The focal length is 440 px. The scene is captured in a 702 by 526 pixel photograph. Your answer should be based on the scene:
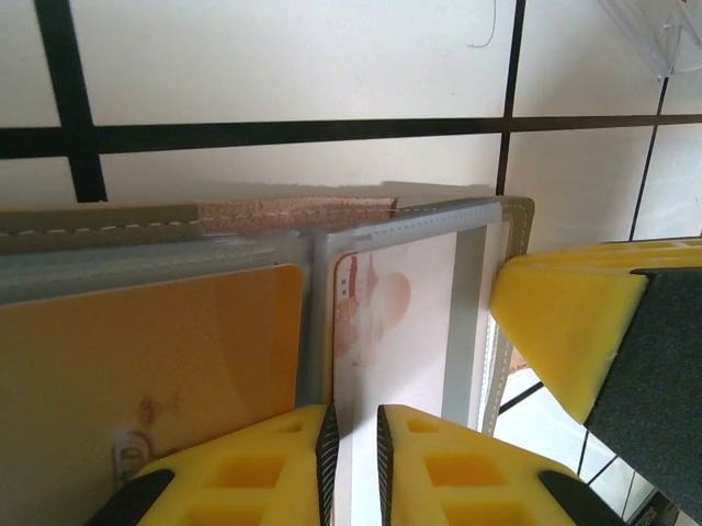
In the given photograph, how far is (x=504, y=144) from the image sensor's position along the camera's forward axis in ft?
0.385

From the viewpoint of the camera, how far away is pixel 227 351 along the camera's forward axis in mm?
69

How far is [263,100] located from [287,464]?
6.0 centimetres

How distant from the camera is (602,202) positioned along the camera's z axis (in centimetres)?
16.2

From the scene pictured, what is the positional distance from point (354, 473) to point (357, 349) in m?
0.035

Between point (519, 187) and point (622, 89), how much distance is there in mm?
62

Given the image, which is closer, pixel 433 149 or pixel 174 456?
pixel 174 456

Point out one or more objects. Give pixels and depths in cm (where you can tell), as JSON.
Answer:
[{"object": "clear plastic tray", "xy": [657, 31]}, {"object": "tan-orange plastic card", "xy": [166, 363], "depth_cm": 6.3}]

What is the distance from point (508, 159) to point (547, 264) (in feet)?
0.103

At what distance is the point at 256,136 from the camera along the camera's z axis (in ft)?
0.248

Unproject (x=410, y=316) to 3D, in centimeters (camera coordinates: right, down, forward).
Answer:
(1.5, 1.2, 10.3)

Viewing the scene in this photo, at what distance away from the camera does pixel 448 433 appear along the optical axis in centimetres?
7.5

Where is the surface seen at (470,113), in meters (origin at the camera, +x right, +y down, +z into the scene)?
(0.030, -0.037, 0.106)

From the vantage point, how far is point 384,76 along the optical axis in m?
0.088

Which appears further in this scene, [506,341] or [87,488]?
[506,341]

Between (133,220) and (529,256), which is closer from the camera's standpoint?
(133,220)

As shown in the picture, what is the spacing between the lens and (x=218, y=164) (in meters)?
0.073

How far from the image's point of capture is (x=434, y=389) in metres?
0.119
